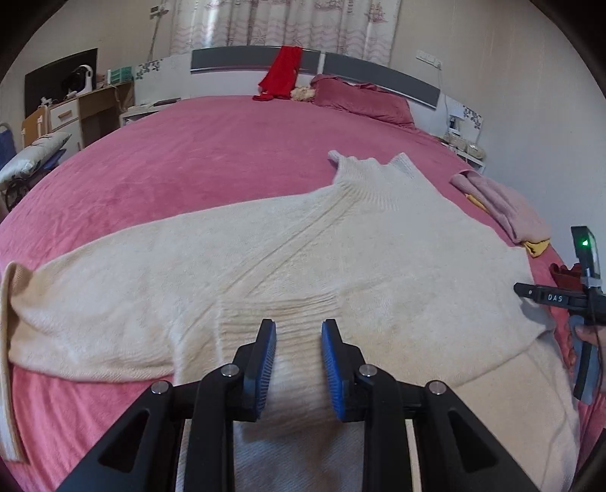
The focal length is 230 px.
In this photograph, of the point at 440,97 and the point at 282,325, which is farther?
the point at 440,97

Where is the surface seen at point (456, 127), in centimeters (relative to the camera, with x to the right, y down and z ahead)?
(136.9, -116.1, 144.4)

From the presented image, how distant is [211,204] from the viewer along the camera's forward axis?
25.0cm

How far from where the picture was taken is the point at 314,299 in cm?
16.5

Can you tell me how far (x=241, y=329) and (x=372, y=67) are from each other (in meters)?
2.000

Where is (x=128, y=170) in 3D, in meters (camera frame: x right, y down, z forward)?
(-0.297, -0.158, 0.306)

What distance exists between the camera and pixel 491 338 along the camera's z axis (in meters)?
0.152

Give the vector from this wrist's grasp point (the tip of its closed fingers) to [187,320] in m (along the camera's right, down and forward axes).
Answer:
(-0.073, 0.004, 0.008)

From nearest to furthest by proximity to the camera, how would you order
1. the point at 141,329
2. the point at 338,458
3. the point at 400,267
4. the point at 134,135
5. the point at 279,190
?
the point at 338,458 < the point at 141,329 < the point at 400,267 < the point at 279,190 < the point at 134,135

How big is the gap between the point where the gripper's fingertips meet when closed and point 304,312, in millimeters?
25

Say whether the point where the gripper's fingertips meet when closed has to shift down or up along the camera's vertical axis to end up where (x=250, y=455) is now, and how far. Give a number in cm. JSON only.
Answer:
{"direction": "down", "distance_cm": 6.8}

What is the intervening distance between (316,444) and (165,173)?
0.373m

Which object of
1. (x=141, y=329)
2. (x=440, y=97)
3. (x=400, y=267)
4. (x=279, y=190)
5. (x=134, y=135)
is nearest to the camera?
(x=141, y=329)

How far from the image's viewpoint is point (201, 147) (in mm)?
386

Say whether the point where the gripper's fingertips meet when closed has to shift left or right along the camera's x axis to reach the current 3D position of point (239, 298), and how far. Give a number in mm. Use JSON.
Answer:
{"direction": "left", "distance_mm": 41}

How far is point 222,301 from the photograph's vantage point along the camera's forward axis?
0.152 meters

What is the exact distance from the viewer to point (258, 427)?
99mm

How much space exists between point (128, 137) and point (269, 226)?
608 mm

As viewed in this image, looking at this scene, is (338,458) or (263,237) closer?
(338,458)

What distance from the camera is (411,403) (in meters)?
0.064

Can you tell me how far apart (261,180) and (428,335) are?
26.9cm

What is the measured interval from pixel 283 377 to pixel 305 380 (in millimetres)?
12

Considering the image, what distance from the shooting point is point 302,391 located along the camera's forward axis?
11.2cm

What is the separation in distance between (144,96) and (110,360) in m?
2.569

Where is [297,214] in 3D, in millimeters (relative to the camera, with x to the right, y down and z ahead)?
(-2, -48, 238)

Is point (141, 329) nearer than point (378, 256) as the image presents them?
Yes

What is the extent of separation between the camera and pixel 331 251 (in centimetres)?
20.9
